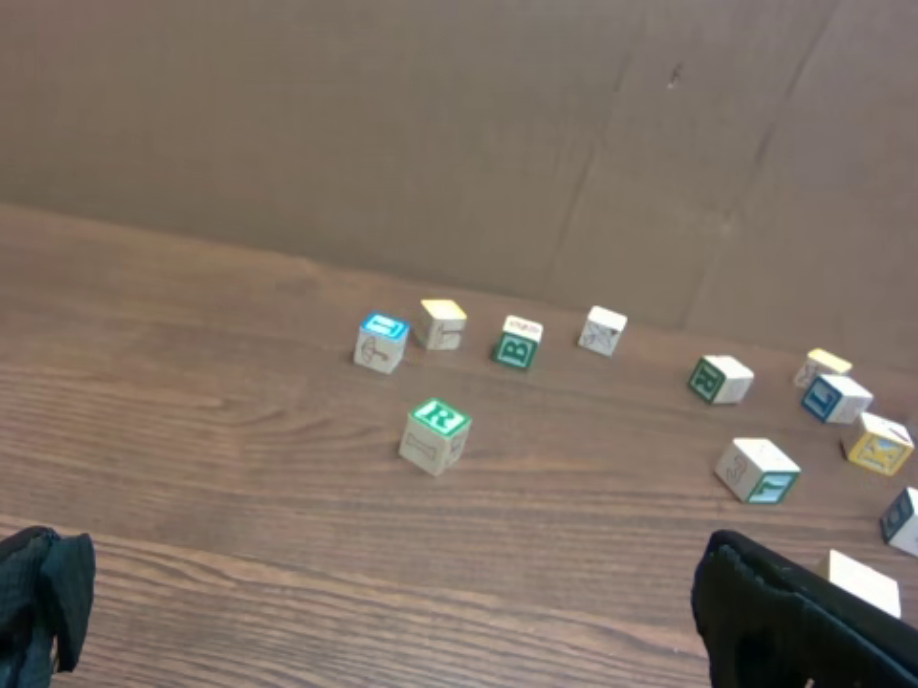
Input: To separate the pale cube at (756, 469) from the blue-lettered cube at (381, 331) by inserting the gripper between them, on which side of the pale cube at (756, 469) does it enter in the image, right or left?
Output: left
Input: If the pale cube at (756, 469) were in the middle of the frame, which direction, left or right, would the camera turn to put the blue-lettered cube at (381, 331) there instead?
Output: left
